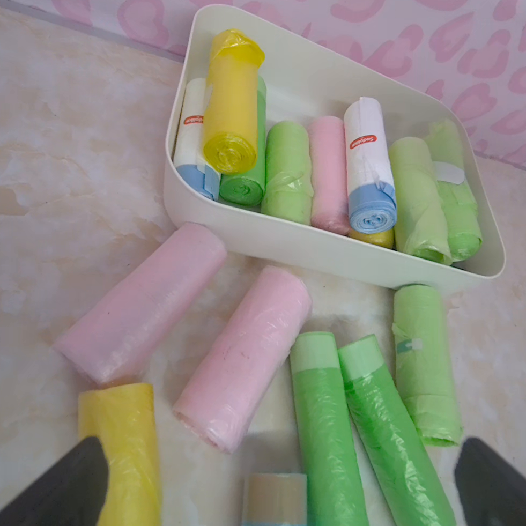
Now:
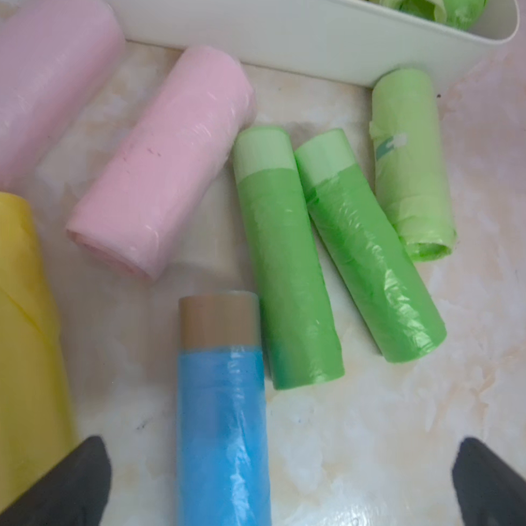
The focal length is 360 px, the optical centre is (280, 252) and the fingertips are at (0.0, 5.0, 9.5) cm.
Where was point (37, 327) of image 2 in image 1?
[153, 497]
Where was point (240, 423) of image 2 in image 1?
out of view
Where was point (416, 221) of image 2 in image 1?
[430, 417]
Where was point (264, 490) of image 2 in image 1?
out of view
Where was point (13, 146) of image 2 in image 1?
[150, 344]
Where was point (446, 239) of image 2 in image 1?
[454, 436]
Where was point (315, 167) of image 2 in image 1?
[353, 366]
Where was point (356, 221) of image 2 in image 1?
[384, 415]
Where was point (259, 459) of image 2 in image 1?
out of view
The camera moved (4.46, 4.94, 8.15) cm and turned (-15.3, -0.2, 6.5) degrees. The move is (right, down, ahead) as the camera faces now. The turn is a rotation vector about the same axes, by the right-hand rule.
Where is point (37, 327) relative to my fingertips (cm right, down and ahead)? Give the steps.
Match in image 1: (153, 497)
Lens distortion: small
Corrected for the turn = (153, 497) rotated by (15.3, 0.2, -6.5) degrees = (191, 386)
Parallax in x = 191 − 37 = 154 px
Pixels from centre = 191 − 280 = -89 px
Depth = (focal length × move right − pixels from centre × move ahead) / parallax = (360 × 4.46 − (-89) × 8.15) / 154 = (1605.6 − (-725.35)) / 154 = 2330.95 / 154 = 15.1 cm
Right of the camera ≈ -10.2 cm
Down from the camera ≈ 2.9 cm
From the fingertips = (right, down, depth) − fingertips = (-10.2, 2.9, 15.1) − (0.0, 5.0, 9.5) = (-10.2, -2.1, 5.6) cm
Would closing now pinch that exact spot? no
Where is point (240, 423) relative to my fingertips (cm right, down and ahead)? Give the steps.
Match in image 1: out of view, so can't triangulate
Depth ≈ 17.1 cm
Right of the camera ≈ -1.9 cm
Down from the camera ≈ 7.6 cm
From the fingertips = (right, down, depth) − fingertips = (-1.9, 7.6, 17.1) − (0.0, 5.0, 9.5) = (-1.9, 2.6, 7.6) cm
Would closing now pinch that exact spot? no
